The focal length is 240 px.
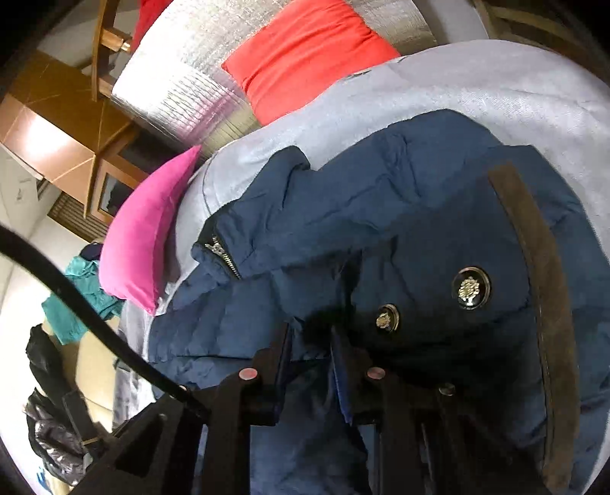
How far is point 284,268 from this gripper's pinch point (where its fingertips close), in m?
0.06

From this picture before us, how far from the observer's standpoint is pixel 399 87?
218 mm

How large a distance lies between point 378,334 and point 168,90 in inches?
37.00

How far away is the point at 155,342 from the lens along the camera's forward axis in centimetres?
27.1

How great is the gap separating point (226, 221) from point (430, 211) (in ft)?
0.66

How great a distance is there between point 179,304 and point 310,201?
23.8cm

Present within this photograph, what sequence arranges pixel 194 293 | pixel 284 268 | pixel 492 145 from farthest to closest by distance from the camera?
pixel 194 293 → pixel 284 268 → pixel 492 145

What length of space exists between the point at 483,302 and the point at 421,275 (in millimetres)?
31

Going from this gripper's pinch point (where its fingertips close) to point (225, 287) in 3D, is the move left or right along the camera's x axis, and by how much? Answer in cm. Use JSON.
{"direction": "left", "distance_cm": 8.6}

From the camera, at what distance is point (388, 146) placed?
142 millimetres

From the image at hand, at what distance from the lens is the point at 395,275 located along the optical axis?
104mm

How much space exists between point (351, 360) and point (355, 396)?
0.02 m

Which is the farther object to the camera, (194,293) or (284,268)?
(194,293)

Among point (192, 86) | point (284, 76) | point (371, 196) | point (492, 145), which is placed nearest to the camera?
point (492, 145)

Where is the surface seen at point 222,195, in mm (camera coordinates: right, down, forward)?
(-163, -136, 404)

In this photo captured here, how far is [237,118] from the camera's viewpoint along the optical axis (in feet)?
2.26

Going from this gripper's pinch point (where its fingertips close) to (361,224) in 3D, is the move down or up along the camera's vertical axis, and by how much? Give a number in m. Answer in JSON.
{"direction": "up", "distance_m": 0.065}

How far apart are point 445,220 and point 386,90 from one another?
251 mm

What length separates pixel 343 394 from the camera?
7.5 centimetres

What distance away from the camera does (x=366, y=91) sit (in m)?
0.27

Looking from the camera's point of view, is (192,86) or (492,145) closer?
(492,145)

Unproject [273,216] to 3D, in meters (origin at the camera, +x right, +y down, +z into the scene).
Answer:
(-0.032, -0.048, 0.212)

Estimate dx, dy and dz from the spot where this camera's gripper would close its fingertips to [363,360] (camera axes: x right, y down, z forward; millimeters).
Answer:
(21, 1, -42)

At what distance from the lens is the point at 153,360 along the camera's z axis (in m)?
0.26

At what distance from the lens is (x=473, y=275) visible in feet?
0.25

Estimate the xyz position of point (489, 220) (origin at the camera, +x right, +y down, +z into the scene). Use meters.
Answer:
(0.079, -0.021, 0.079)
